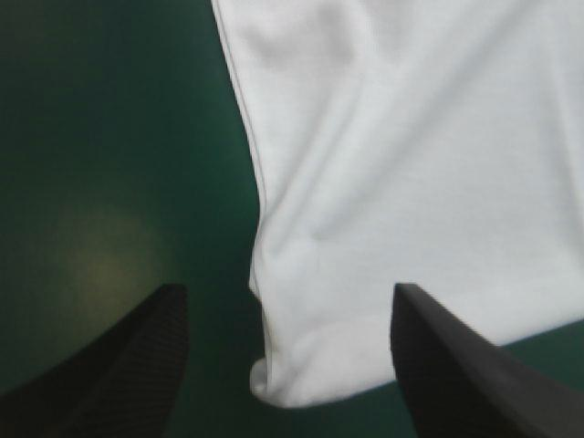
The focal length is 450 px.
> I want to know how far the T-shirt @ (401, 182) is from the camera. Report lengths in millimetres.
216 mm.
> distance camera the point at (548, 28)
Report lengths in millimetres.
214 mm.
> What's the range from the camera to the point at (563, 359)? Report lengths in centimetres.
22.0 cm.
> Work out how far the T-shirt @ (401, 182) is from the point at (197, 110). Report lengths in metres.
0.103 m.
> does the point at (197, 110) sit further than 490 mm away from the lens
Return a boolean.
False
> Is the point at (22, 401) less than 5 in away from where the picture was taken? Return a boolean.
True
